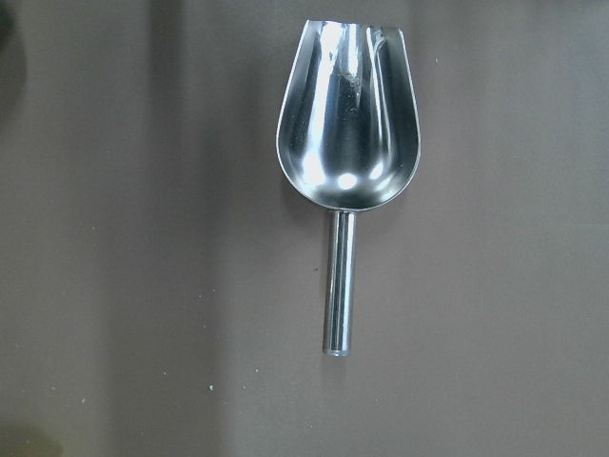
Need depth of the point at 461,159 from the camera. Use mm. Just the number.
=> 336
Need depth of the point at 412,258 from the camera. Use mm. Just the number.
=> 337
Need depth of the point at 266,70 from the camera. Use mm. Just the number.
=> 330
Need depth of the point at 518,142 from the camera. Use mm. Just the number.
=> 337
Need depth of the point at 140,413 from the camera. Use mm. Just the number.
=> 335
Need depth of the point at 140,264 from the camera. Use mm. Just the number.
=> 331
